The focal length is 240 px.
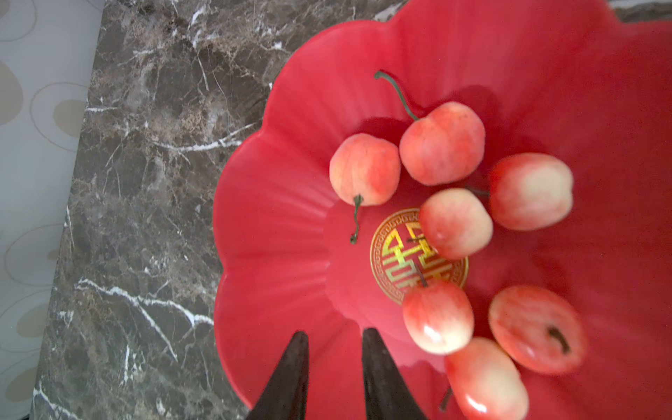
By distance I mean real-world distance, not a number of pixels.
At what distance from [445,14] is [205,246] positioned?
249 millimetres

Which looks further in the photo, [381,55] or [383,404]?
[381,55]

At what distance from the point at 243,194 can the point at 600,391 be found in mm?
203

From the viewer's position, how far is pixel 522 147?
0.408ft

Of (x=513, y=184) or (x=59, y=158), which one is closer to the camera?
(x=513, y=184)

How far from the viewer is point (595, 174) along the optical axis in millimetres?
107

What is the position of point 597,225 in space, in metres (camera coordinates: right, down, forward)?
(0.121, 0.007, 0.108)

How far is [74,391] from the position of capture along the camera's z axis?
0.324 metres

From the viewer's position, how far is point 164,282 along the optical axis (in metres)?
0.257

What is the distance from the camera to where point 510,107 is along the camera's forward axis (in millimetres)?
120

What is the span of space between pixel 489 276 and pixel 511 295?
2.4 centimetres

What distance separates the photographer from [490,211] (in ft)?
0.397

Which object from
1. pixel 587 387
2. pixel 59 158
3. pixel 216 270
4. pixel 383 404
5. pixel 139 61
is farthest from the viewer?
pixel 59 158

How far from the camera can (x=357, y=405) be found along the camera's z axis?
0.474 ft

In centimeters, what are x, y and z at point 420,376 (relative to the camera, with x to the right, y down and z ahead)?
(5.3, 9.6, 14.6)

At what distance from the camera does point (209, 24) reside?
25.0cm

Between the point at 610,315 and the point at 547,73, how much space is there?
0.103m
